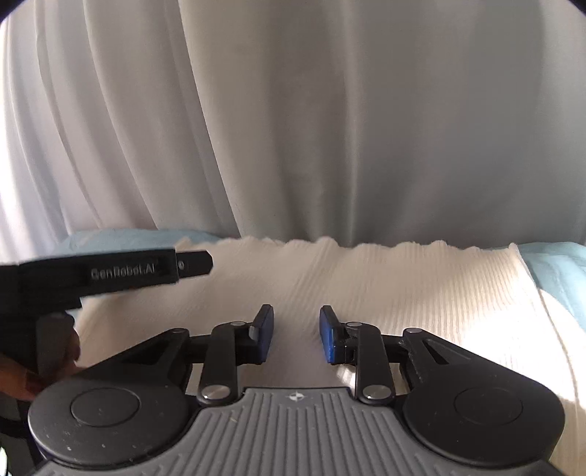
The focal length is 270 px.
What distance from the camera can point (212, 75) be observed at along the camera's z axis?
219 millimetres

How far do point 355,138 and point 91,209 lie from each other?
0.503 meters

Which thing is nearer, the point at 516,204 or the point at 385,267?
the point at 385,267

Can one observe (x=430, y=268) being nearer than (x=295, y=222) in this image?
Yes

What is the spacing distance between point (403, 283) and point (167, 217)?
13.64 inches

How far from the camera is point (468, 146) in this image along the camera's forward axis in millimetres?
218

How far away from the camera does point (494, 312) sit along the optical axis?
14.0 cm

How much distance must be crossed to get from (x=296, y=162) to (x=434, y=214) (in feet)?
0.549

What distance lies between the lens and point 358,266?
0.215m

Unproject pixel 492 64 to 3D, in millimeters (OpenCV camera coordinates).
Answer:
(179, -166, 157)

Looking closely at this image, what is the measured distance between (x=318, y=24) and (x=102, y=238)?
0.492 m

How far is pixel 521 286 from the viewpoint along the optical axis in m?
0.142

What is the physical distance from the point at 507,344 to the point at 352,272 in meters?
0.128

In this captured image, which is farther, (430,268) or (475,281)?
(430,268)

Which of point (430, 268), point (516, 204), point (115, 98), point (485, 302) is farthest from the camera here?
point (115, 98)

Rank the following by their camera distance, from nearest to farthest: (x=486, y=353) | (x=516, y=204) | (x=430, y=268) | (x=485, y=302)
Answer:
(x=486, y=353), (x=485, y=302), (x=430, y=268), (x=516, y=204)

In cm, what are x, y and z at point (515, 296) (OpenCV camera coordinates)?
(15.2, 3.5, 14.1)

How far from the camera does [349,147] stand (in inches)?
10.43

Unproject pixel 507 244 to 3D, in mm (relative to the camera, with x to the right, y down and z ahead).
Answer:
(263, -2, 264)

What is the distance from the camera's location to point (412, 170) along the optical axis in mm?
256

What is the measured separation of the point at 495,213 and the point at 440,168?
0.295 ft

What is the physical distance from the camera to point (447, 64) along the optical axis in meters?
0.175

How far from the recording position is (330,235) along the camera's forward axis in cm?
34.3
